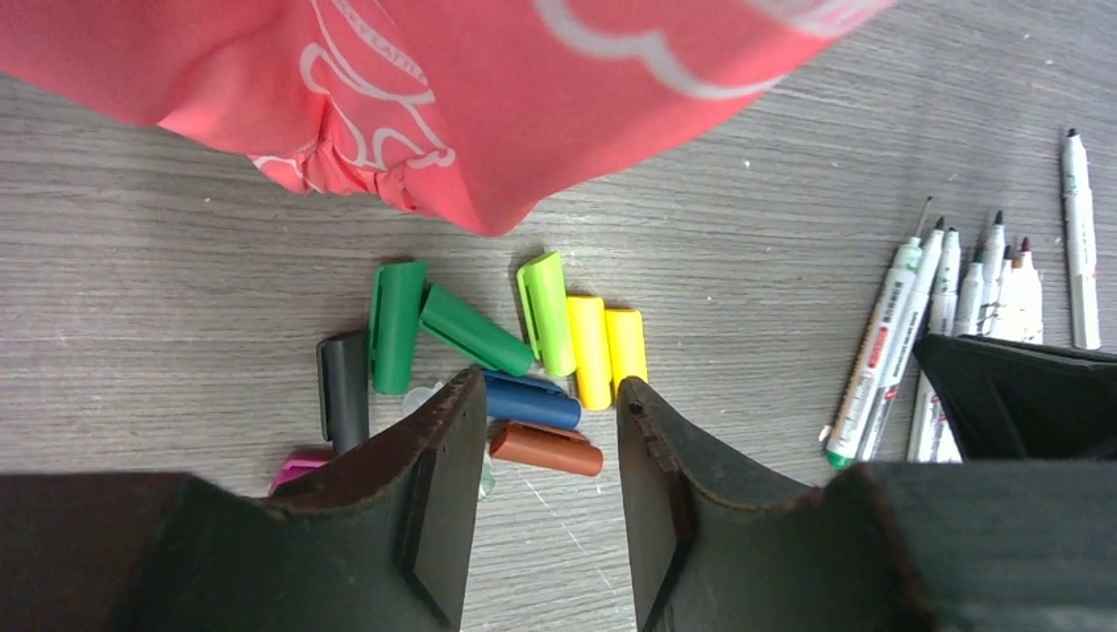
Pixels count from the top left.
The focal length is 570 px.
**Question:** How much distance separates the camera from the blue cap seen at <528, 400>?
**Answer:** ~19.1 cm

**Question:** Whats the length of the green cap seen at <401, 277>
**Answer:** ~4.0 cm

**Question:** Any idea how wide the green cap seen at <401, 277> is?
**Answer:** ~1.5 cm

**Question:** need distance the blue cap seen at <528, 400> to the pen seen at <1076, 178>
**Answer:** ~29.8 cm

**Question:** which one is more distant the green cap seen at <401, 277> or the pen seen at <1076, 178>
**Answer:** the pen

